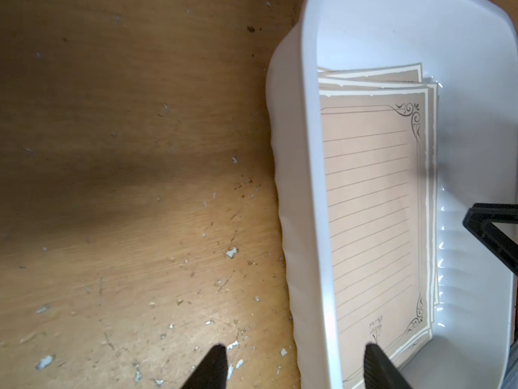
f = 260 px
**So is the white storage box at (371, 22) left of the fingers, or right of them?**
right

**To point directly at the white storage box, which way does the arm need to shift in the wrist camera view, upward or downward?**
up

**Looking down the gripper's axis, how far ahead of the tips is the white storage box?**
5.0 in

